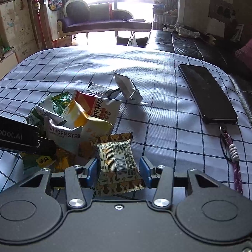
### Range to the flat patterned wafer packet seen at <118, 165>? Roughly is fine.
0.15 metres

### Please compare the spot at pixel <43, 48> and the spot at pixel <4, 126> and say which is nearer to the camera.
the spot at pixel <4, 126>

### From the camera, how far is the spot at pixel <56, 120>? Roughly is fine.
0.17 metres

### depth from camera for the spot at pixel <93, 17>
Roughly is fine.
2.09 metres

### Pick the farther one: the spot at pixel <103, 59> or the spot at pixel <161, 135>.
the spot at pixel <103, 59>

